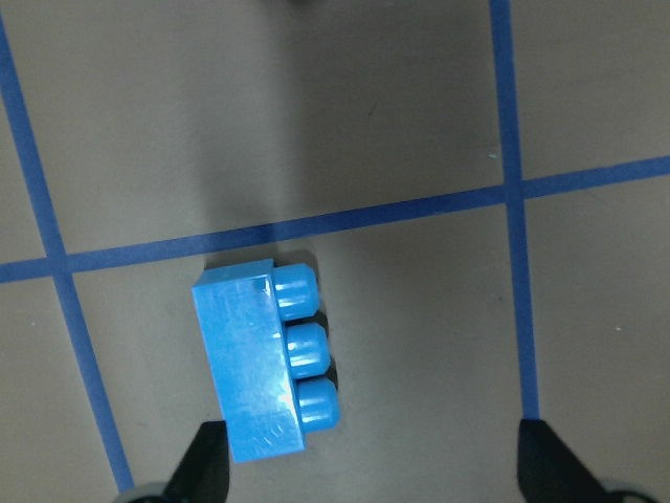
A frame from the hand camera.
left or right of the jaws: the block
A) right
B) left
B)
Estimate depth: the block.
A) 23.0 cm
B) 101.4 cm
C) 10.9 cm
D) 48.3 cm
A)
